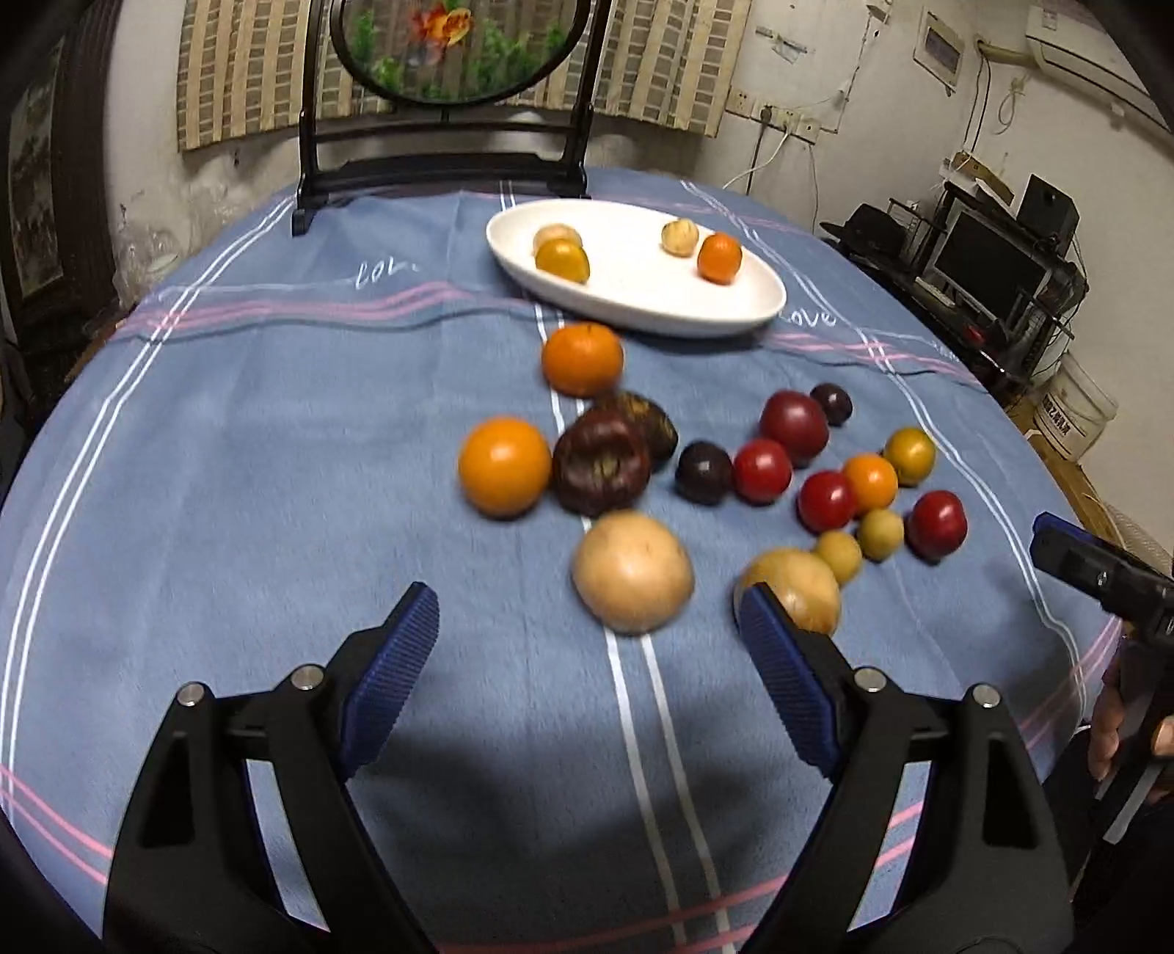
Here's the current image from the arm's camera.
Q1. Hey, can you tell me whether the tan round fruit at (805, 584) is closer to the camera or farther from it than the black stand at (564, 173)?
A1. Closer.

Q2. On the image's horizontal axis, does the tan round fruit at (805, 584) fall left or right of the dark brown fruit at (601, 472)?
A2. Right.

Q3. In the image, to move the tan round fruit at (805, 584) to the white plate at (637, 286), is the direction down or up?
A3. Up.

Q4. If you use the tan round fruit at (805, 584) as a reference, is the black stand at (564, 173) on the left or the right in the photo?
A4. Left.

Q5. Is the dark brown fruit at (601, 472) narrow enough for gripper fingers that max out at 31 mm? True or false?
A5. False.

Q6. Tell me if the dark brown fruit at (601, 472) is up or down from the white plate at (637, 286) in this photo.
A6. Down.

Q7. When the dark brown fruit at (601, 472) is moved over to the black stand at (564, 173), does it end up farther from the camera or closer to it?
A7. Farther.

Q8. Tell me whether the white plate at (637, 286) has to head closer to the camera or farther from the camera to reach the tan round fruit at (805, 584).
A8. Closer.

